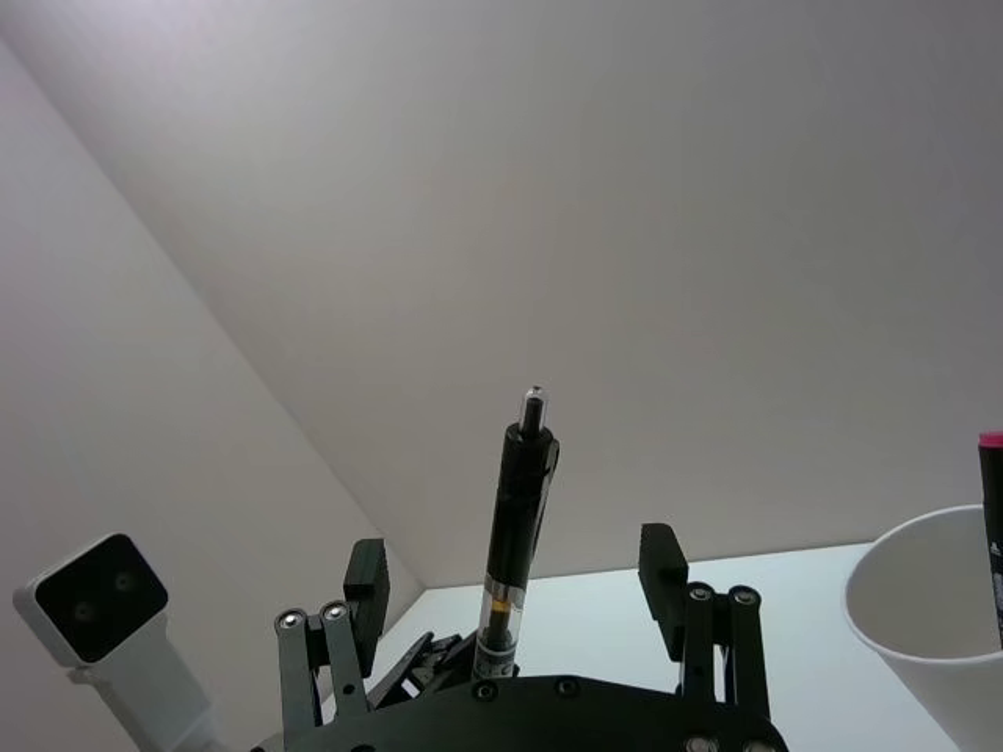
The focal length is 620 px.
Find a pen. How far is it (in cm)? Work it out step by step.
Position in the image: (530, 450)
Edges: (492, 531), (537, 537)
Apparent size = √((537 − 492)² + (537 − 531)²) = 45 px
True size ≈ 1.1 cm
Distance from the camera = focal length × true size / apparent size = 620 × 1.1 / 45 = 15.2 cm
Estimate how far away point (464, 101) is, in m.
0.445
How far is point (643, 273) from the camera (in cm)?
44.5
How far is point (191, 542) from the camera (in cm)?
65.8
